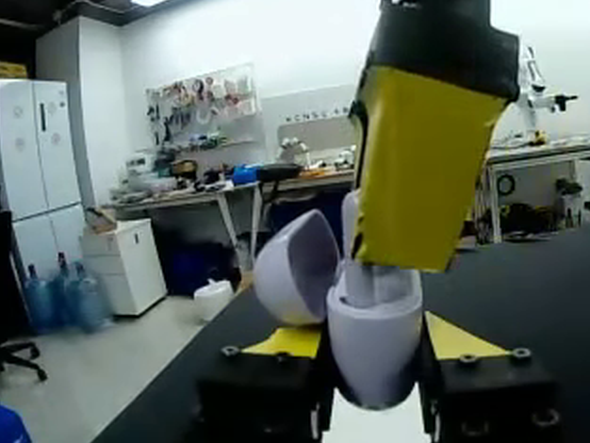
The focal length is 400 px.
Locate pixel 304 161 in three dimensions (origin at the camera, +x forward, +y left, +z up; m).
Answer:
(3.081, -0.070, 0.467)

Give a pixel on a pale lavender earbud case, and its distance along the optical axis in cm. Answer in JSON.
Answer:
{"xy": [374, 327], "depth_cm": 8.3}

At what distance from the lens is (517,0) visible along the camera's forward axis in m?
2.44

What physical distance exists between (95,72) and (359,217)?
4.01 metres

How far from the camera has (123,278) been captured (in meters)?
2.55

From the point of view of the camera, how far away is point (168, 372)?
440mm

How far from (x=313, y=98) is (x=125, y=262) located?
1916mm

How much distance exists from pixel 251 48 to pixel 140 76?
1.26m

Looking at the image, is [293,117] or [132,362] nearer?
[132,362]

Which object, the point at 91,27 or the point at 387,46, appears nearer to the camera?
the point at 387,46

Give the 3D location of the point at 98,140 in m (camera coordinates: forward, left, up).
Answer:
(3.349, 1.863, 0.671)

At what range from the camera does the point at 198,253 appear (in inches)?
115.69

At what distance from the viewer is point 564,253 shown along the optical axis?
0.51 meters

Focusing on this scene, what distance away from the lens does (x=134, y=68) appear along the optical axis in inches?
142.30

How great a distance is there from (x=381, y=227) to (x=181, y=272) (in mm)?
3056

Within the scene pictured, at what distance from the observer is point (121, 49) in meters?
3.64

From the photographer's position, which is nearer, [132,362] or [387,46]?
[387,46]

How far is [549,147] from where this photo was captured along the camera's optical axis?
1.95 metres
